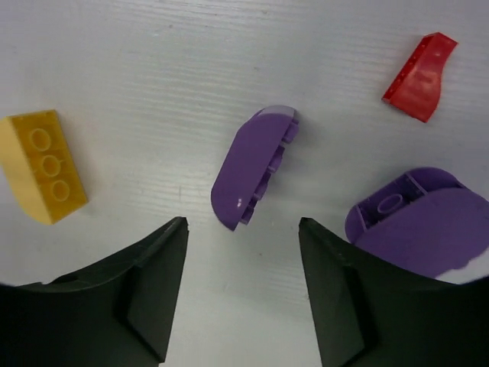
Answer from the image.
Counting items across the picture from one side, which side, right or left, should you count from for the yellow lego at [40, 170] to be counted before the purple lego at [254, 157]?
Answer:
Left
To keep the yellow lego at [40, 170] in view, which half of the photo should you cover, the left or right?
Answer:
Right
